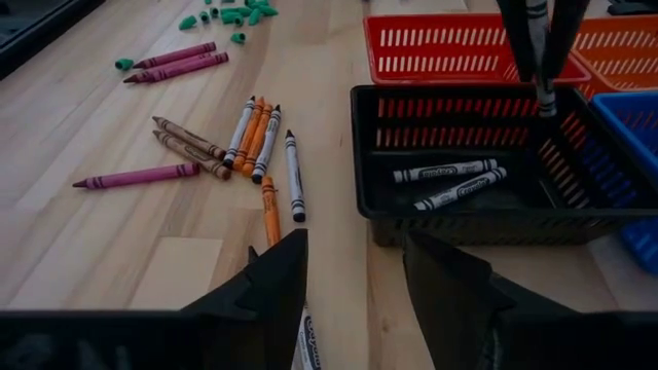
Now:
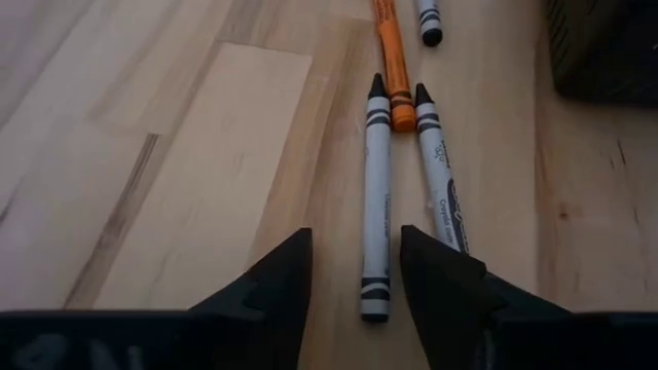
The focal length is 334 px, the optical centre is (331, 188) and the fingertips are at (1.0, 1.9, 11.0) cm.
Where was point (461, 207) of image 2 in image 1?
[317, 334]
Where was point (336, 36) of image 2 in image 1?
[239, 223]
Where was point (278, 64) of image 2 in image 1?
[199, 248]
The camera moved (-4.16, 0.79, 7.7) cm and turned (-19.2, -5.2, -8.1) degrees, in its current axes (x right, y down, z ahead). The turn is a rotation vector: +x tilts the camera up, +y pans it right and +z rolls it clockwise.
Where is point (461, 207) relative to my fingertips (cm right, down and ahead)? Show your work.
Match in image 1: (317, 334)
Lens distortion: small
Without the rotation = (317, 334) rotated by (19.2, 5.2, 8.1) degrees = (336, 213)
Shift in x = 336 - 461 = -125 px
Pixels from centre = 336 - 331 = 5 px
Depth = (focal length · move right - pixels from centre · move ahead) / shift = (334 · (-4.16) - 5 · 7.7) / (-125) = (-1389.44 - 38.5) / (-125) = -1427.94 / (-125) = 11.4 cm
Right of the camera = (x - centre x) · depth / focal length = (461 - 331) · 11.4 / 334 = 4.4 cm
Down from the camera = (y - centre y) · depth / focal length = (207 - 188) · 11.4 / 334 = 0.6 cm
From the fingertips = (right, down, depth) - fingertips = (4.4, 0.6, 11.4) - (1.0, 1.9, 11.0) = (3.4, -1.3, 0.4) cm
Between the fingers? maybe
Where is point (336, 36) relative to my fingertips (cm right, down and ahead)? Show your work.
Match in image 1: (239, 223)
Lens distortion: small
Without the rotation = (239, 223) rotated by (19.2, 5.2, 8.1) degrees = (273, 99)
Shift in x = 273 - 336 = -63 px
Pixels from centre = 273 - 331 = -58 px
Depth = (focal length · move right - pixels from centre · move ahead) / shift = (334 · (-4.16) - (-58) · 7.7) / (-63) = (-1389.44 - (-446.6)) / (-63) = -942.84 / (-63) = 15.0 cm
Right of the camera = (x - centre x) · depth / focal length = (336 - 331) · 15.0 / 334 = 0.2 cm
Down from the camera = (y - centre y) · depth / focal length = (36 - 188) · 15.0 / 334 = -6.8 cm
From the fingertips = (right, down, depth) - fingertips = (0.2, -6.8, 15.0) - (1.0, 1.9, 11.0) = (-0.8, -8.7, 4.0) cm
Between the fingers? no
